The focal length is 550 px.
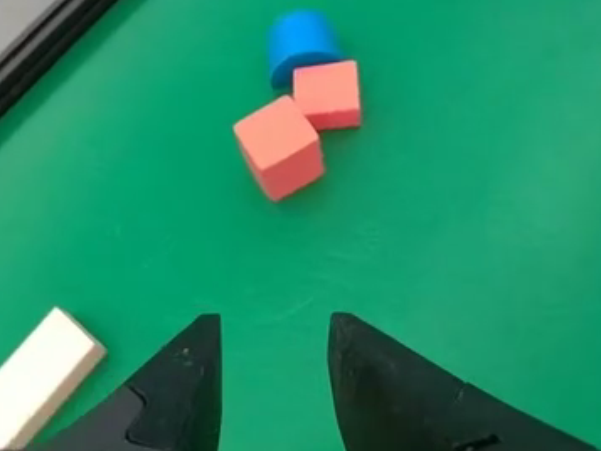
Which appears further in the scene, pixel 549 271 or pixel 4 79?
pixel 4 79

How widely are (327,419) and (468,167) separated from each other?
0.13 m

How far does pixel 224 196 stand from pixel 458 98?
12.2 cm

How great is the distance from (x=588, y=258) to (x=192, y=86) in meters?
0.21

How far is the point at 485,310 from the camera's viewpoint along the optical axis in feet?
0.76

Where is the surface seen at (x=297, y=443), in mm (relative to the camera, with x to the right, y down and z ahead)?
(-2, 87, 216)

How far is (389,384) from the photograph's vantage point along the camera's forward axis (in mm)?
77

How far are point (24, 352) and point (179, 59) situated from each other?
7.27 inches

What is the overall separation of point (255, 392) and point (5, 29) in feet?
5.97

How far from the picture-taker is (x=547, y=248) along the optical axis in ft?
0.78

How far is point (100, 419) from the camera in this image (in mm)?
61

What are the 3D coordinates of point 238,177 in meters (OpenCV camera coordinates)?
(-0.032, -0.024, 0.275)

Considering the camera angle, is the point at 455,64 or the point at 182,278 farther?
the point at 455,64

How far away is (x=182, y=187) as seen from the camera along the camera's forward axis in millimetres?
276

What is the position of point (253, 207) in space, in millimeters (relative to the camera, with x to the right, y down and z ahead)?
(-24, -8, 266)

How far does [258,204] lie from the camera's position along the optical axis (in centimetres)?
26.7

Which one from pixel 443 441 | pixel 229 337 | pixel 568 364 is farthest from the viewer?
pixel 229 337

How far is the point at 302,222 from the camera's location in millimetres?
259

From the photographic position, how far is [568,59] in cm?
27.8

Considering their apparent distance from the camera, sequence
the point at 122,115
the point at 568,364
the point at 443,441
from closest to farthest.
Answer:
the point at 443,441
the point at 568,364
the point at 122,115

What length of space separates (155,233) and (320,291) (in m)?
0.09

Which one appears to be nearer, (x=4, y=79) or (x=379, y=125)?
(x=379, y=125)

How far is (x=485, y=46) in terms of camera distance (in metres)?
0.29
